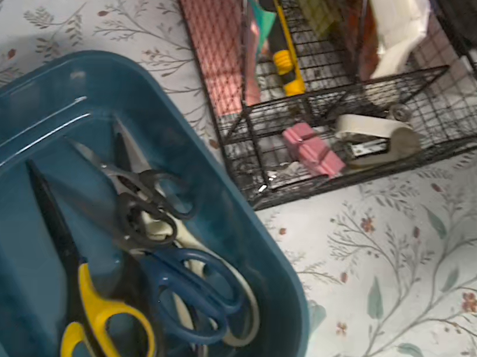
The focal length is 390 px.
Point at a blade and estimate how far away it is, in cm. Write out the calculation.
Pixel: (48, 207)
Endpoints: (30, 160), (76, 273)
Span in the image = sqrt((76 - 30)^2 + (273 - 160)^2) = 122 px
Actual span ≈ 9.1 cm
Depth = focal length * actual span / span in the image = 390 * 9.1 / 122 = 29.1 cm
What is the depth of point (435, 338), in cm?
32.0
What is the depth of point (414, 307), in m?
0.326
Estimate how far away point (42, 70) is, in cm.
26.9
